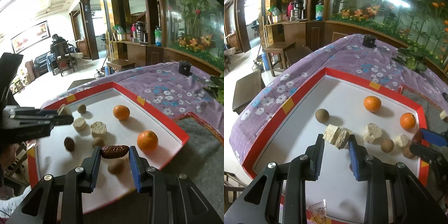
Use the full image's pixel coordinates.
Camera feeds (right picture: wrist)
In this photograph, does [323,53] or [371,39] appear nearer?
[323,53]

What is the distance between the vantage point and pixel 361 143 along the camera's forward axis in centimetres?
15.6

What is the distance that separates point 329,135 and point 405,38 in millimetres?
1468

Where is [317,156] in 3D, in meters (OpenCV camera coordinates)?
(-0.015, 0.036, 0.080)

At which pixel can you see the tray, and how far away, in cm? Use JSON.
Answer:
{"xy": [302, 89], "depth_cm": 18.9}

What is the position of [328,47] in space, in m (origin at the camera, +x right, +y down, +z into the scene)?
(-0.029, -0.246, 0.351)

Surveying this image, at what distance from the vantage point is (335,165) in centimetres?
13.2

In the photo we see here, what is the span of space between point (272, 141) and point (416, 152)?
211mm

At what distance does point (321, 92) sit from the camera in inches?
8.56

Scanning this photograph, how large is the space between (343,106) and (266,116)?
0.489 ft

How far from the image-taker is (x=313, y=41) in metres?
1.213

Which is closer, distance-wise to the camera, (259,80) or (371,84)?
(371,84)

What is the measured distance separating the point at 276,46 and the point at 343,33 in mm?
864

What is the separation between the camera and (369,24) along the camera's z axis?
91.3 cm

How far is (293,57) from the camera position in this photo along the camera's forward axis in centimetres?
91.6

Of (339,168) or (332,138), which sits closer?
(332,138)

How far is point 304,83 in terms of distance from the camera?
191 mm

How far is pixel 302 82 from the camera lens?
0.237m

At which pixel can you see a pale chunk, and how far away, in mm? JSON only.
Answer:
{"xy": [336, 136], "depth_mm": 104}
